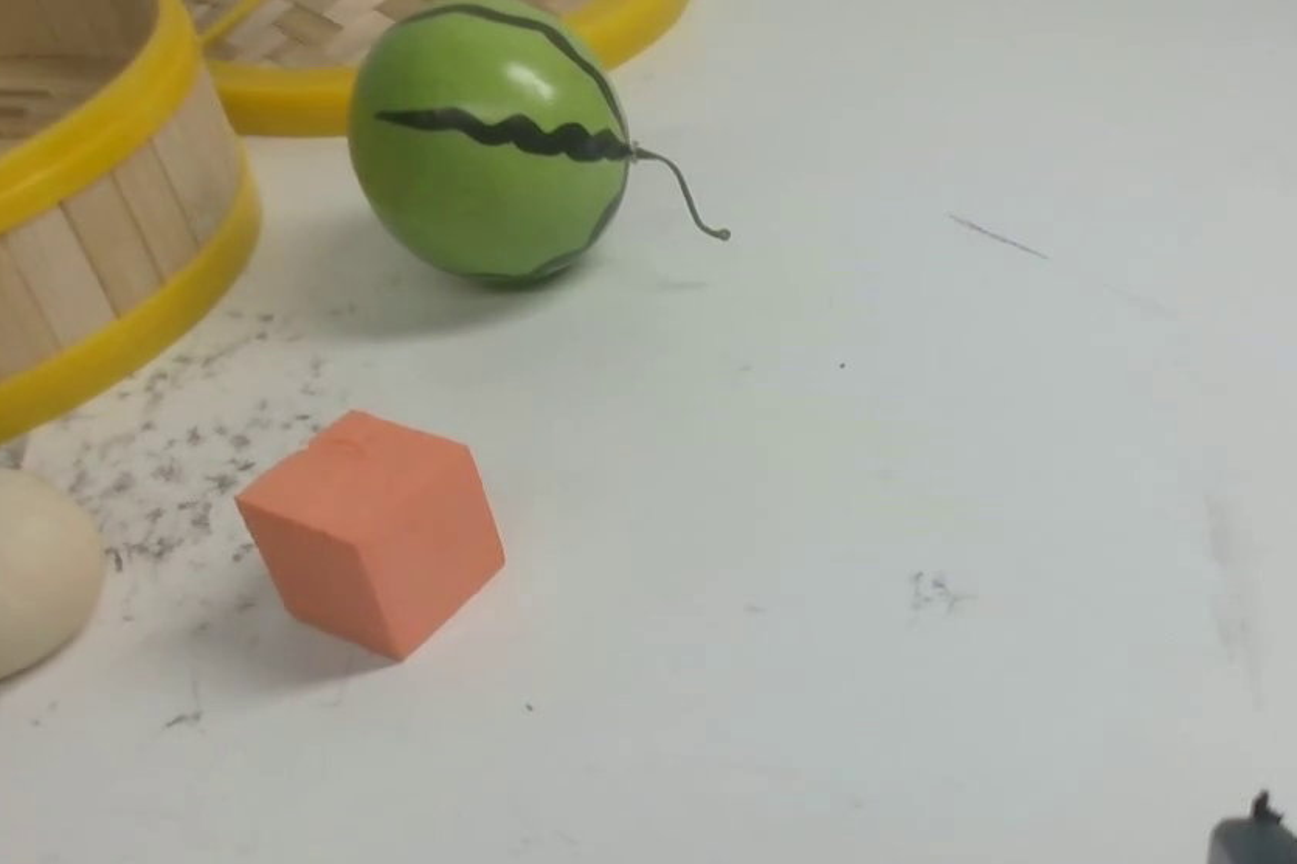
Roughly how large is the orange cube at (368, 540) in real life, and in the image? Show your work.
Physical size ≈ 5.4 cm
Opposite edges: (284, 603), (474, 463)
Size in the image = √((474 - 284)² + (603 - 463)²) = 236 px
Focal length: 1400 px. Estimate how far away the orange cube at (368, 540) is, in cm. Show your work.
Distance = focal length × physical size / size in the image = 1400 × 5.4 / 236 = 32.0 cm
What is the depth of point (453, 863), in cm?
27.1
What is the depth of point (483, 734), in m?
0.294
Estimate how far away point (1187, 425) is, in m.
0.348
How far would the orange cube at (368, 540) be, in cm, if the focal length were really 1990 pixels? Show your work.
Distance = focal length × physical size / size in the image = 1990 × 5.4 / 236 = 45.5 cm
